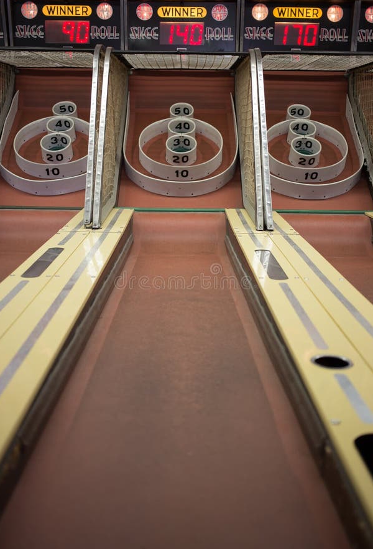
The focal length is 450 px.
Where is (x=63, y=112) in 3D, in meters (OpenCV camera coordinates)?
(-1.11, -1.47, 4.12)

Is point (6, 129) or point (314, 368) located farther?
point (6, 129)

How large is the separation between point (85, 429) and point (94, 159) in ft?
6.81

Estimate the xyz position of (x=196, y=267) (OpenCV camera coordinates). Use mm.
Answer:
(59, -44, 2795)

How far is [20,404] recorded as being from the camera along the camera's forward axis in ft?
3.96

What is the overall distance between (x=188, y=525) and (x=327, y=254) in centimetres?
233

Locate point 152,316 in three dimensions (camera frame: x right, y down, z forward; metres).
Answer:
(-0.16, 0.20, 2.15)

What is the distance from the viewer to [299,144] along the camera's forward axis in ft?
12.6

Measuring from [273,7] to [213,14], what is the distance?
1.83 ft

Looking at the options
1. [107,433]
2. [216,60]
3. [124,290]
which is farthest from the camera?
[216,60]

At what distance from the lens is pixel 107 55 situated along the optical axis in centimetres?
313

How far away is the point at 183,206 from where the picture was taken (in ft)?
11.6

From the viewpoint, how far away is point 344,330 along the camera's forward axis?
1.63m

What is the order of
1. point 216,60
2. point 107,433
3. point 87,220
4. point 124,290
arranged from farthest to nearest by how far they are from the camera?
point 216,60 → point 87,220 → point 124,290 → point 107,433

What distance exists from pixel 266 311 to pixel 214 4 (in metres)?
3.34

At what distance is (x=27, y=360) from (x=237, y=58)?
2997 millimetres

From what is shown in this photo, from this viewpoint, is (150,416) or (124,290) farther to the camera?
(124,290)

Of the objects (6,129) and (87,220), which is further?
(6,129)

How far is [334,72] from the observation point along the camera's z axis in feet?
14.4

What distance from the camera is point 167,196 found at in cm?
366

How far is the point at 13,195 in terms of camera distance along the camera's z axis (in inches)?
142

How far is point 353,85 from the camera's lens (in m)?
4.15

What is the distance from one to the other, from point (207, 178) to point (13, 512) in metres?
3.02
